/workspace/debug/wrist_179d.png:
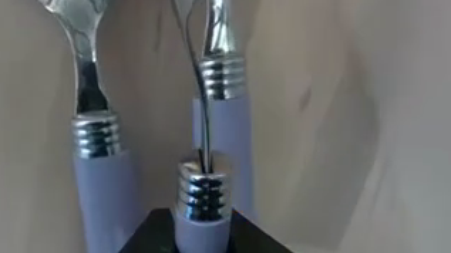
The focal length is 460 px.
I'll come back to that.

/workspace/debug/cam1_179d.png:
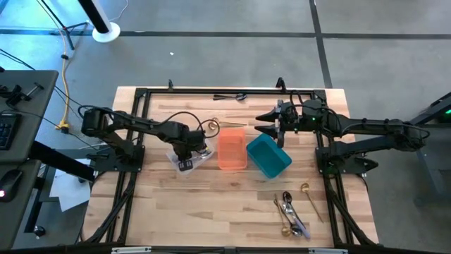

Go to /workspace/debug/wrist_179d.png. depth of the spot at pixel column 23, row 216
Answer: Approximately 0.111 meters
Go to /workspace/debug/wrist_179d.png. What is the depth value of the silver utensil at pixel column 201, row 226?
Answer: Approximately 0.081 meters
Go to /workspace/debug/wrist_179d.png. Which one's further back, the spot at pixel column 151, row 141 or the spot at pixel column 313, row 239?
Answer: The spot at pixel column 313, row 239
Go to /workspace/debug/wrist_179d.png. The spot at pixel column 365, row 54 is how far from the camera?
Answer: Approximately 0.127 meters
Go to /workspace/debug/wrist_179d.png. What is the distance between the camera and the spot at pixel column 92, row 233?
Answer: Approximately 0.107 meters
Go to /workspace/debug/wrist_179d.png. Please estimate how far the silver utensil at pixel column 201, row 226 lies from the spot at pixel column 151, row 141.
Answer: Approximately 0.039 meters
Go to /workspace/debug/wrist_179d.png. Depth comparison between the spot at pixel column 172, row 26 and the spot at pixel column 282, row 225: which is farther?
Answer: The spot at pixel column 282, row 225
